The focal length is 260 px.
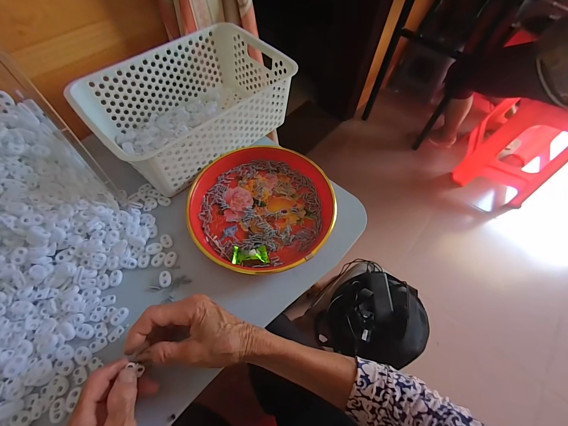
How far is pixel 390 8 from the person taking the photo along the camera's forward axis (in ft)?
3.976

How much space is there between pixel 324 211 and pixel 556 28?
54.22 inches

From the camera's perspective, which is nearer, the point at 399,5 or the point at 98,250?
the point at 98,250

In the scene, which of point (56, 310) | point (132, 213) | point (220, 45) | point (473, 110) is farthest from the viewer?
point (473, 110)

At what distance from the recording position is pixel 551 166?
47.47 inches

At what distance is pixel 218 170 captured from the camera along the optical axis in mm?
441

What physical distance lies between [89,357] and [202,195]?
0.248 meters

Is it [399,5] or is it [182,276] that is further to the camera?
[399,5]

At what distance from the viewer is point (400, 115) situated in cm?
164.6

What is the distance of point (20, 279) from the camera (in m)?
0.324

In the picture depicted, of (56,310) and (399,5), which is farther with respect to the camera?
(399,5)

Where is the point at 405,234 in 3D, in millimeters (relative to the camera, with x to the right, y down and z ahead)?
(686, 124, 1479)

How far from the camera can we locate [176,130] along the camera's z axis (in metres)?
0.433

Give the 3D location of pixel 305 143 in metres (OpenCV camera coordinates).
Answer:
(0.150, -0.484, 1.822)

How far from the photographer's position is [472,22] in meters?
1.605

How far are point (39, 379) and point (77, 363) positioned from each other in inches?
1.35

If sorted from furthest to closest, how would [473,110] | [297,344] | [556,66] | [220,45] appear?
[473,110]
[556,66]
[220,45]
[297,344]

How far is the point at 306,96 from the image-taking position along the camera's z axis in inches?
66.47

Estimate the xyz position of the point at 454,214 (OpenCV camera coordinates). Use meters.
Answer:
(0.969, 0.010, 1.487)

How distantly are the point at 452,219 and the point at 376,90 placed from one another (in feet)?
2.860

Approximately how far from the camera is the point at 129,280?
1.173ft

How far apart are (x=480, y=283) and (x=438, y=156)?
30.31 inches

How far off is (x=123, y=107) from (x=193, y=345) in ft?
1.363
